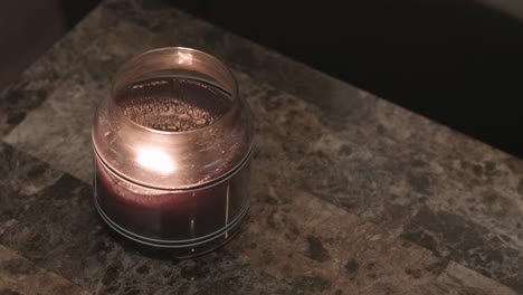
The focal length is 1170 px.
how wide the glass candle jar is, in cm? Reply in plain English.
Looks like 9.7 centimetres.

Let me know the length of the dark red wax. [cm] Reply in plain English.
8.9 centimetres.

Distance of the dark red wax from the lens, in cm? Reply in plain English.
It's about 71.5 centimetres away.

